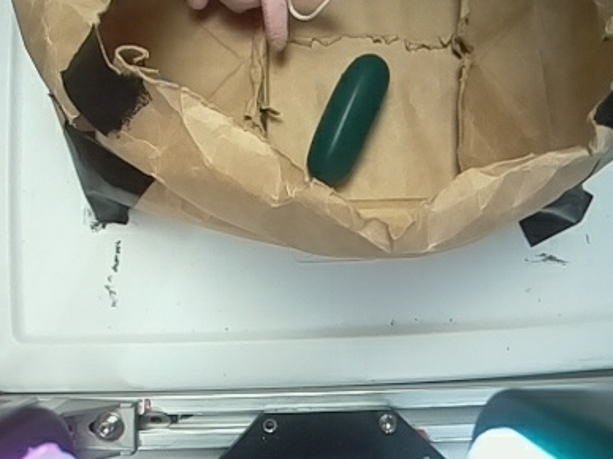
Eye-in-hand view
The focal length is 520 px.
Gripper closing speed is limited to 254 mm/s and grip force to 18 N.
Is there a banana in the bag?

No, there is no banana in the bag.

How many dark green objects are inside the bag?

Just one.

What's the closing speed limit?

254 mm/s

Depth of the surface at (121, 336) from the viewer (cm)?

27.0 centimeters

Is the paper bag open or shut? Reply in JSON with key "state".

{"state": "open"}

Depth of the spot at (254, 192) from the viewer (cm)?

16.4 centimeters

